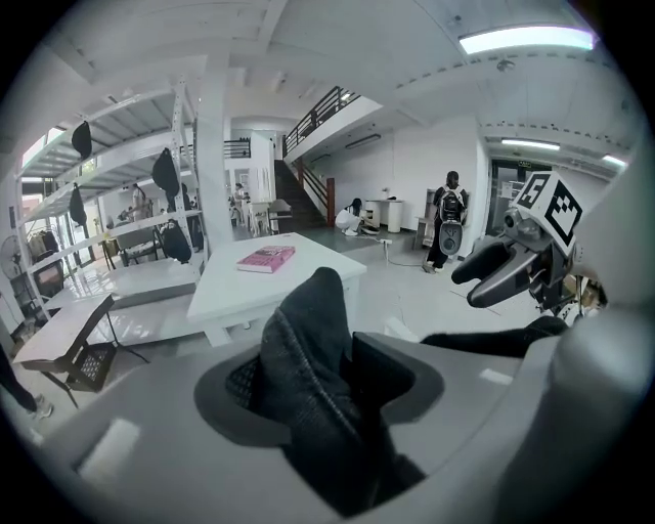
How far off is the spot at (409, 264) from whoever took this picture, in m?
About 2.412 m
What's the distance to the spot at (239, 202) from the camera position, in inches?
About 188.3 in
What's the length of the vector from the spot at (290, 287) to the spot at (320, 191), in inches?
About 169.0 in
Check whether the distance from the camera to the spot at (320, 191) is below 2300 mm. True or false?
False
